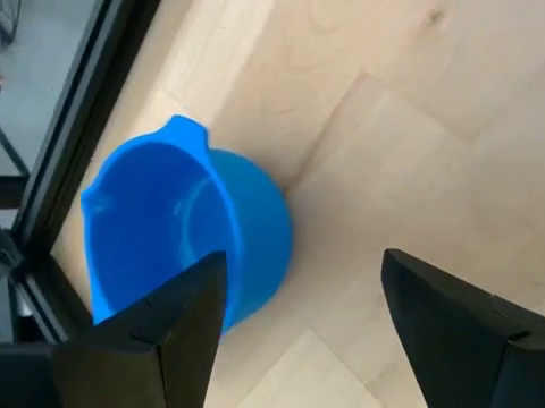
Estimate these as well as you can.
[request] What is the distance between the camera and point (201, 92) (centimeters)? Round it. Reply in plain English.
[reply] Measured from the camera, point (201, 92) is 18 centimeters away.
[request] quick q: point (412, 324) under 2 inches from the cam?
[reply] Nope
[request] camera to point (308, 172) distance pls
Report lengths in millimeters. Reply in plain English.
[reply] The distance from the camera to point (308, 172) is 150 millimeters.
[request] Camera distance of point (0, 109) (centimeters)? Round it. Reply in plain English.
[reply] The z-distance from the camera to point (0, 109) is 211 centimeters.
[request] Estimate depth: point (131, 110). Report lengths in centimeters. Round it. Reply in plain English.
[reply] In this image, the depth of point (131, 110) is roughly 20 centimeters.
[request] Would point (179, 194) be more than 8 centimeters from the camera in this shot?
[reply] Yep
